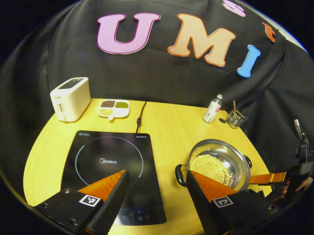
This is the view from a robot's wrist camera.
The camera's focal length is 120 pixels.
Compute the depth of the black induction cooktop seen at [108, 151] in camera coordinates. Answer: Looks like 30.6cm.
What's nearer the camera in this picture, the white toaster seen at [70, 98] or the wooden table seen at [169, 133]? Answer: The white toaster is the nearer one.
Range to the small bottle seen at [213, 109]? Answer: Depth: 53.9cm.
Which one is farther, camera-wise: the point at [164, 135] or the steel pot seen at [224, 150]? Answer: The point at [164, 135], by depth.
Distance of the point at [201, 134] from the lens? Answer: The depth is 51.6cm.
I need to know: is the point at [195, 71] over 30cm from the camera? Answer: yep
